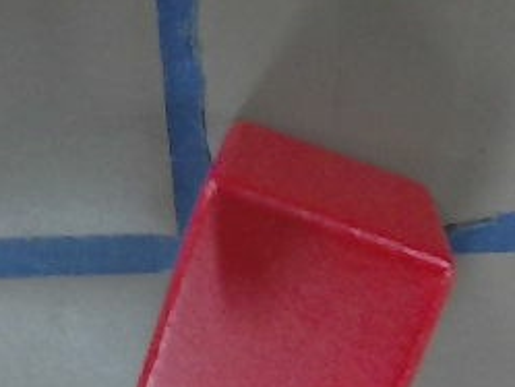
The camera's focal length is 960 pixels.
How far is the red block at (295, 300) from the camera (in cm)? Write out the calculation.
Actual span ≈ 4.9 cm
Edges: (179, 259), (425, 346)
Span in the image = √((425 - 179)² + (346 - 259)²) = 261 px
Depth = focal length · actual span / span in the image = 960 · 4.9 / 261 = 18.0 cm
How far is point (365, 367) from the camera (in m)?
0.183
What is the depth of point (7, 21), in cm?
21.8
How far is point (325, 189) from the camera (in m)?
0.194
